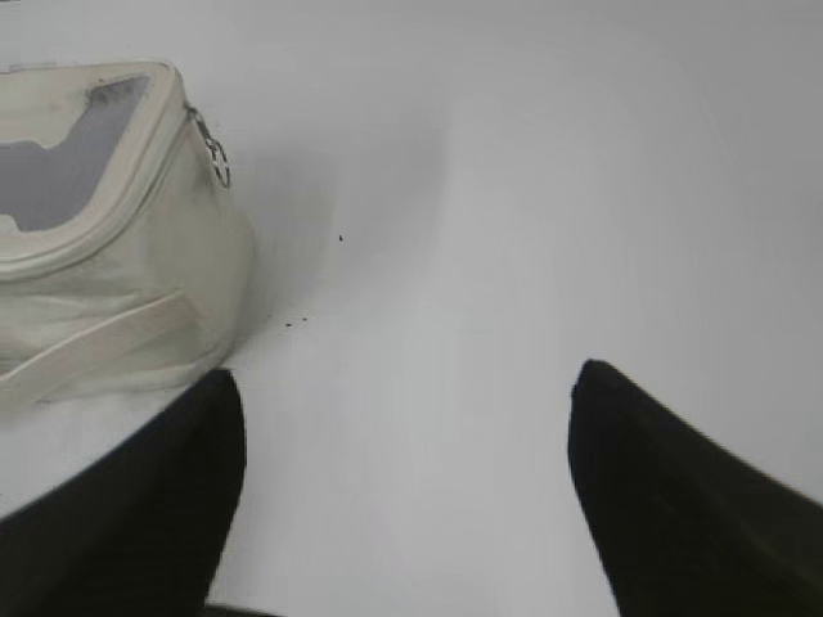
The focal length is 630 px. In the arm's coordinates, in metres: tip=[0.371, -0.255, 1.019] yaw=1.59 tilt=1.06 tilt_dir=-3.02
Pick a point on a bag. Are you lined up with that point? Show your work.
Bag: at (126, 247)
Spot straight below the gripper: (491, 611)
Offset right in the picture ≈ -0.142 m
Offset up in the picture ≈ 0.135 m
Picture right, in the arm's axes = (cos(yaw), sin(yaw)) = (cos(1.59), sin(1.59)) = (-0.019, 1.000)
Picture up, in the arm's axes = (-sin(yaw), cos(yaw)) = (-1.000, -0.019)
Move = offset right * picture right + offset up * picture up = -0.142 * (-0.019, 1.000) + 0.135 * (-1.000, -0.019) = (-0.132, -0.145) m
Target = tip + move = (0.371, -0.255) + (-0.132, -0.145) = (0.239, -0.400) m
Distance to move = sqrt((-0.132)^2 + (-0.145)^2) = 0.196 m
Lined up (within 0.02 m)? 0.196 >= 0.02, so no
